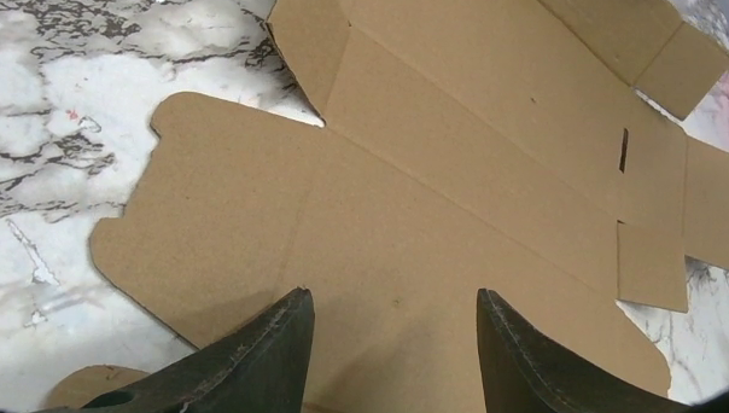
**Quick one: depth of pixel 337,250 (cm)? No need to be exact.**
17 cm

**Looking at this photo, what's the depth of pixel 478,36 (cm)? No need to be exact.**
25 cm

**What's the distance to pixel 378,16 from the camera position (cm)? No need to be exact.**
21 cm

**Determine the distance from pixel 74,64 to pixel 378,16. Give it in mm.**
114 mm

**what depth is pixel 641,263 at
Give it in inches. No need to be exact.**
10 in

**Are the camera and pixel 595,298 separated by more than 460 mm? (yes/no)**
no

